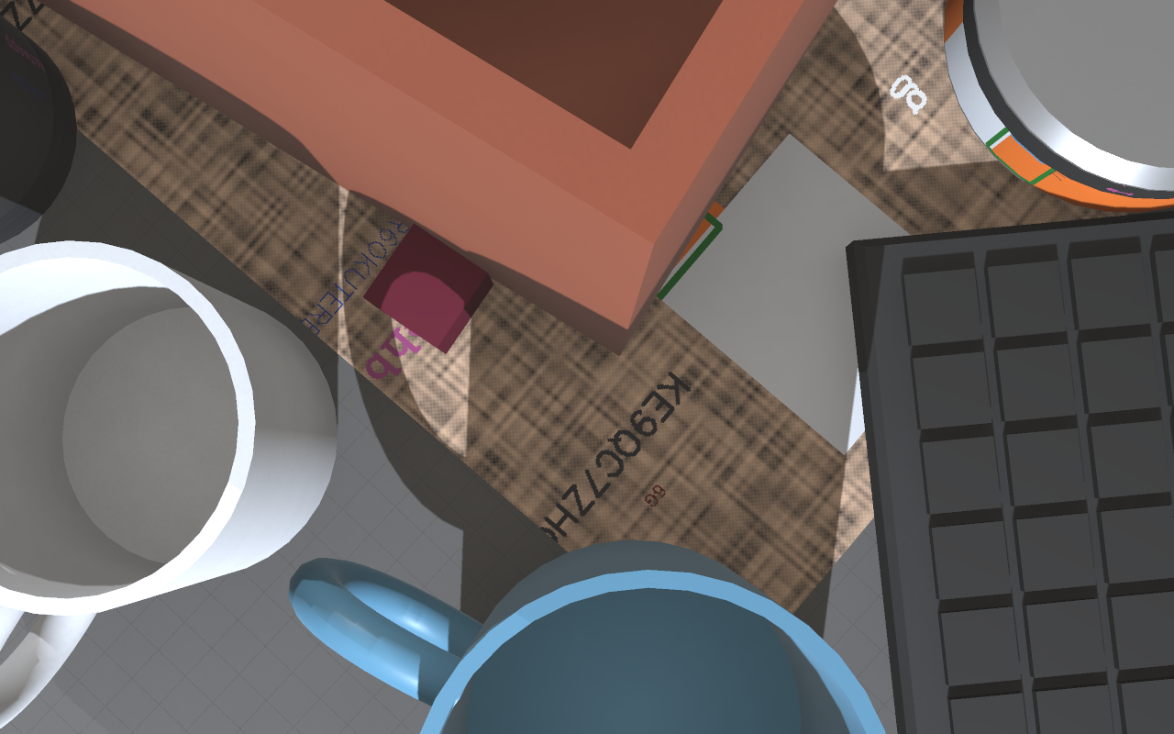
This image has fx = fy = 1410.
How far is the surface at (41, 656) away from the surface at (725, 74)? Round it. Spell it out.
Eight inches.
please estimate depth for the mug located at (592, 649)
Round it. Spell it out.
Thirteen inches.
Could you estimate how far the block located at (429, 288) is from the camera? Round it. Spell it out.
Twelve inches.
